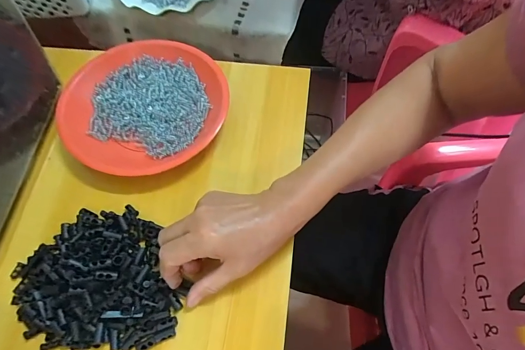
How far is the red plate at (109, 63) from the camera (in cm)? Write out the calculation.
Opposite edges: (56, 108), (229, 108)
Physical size ~ 21.2 cm
Size in pixels = 229 - 56 = 173 px
Focal length ~ 330 px
Distance = focal length * physical size / size in pixels = 330 * 21.2 / 173 = 40.4 cm
